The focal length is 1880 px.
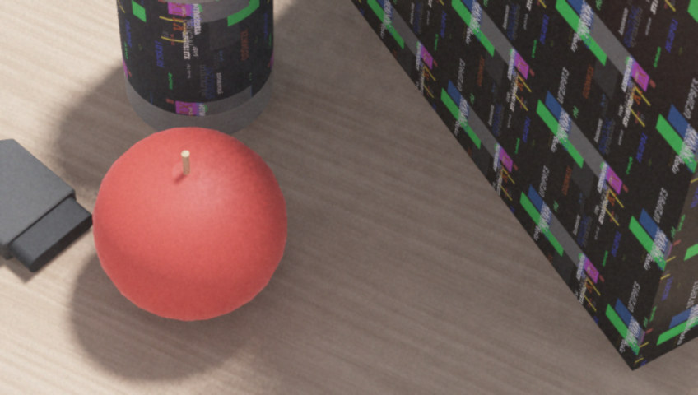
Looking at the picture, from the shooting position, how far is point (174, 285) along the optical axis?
61.1 centimetres

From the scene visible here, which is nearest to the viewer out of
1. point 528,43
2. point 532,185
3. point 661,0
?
point 661,0

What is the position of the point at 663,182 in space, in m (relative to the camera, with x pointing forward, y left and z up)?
(0.566, -0.094, 0.005)

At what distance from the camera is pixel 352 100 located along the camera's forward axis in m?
0.71

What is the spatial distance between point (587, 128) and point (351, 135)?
12.6 centimetres

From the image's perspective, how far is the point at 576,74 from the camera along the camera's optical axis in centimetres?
58.7

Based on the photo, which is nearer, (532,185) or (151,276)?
(151,276)

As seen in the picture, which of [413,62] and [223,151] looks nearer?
[223,151]

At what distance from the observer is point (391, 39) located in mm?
713

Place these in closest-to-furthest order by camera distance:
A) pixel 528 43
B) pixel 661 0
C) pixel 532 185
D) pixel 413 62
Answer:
1. pixel 661 0
2. pixel 528 43
3. pixel 532 185
4. pixel 413 62

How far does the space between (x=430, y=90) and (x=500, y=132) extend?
4.9 cm

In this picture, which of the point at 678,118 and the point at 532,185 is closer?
the point at 678,118

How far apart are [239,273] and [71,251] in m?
0.08

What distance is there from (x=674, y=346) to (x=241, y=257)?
0.15 m

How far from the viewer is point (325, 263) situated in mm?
665

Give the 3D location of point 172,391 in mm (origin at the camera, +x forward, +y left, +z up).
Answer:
(634, 59, -65)

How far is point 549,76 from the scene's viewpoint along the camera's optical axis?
0.60 m

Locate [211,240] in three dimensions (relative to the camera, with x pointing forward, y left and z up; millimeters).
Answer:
(606, 44, -14)

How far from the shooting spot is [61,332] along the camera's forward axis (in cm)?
64.6

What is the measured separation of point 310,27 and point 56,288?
0.486 feet

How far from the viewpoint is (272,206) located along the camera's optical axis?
622 millimetres

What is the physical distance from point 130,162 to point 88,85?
9.6 cm

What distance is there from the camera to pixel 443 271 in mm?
665
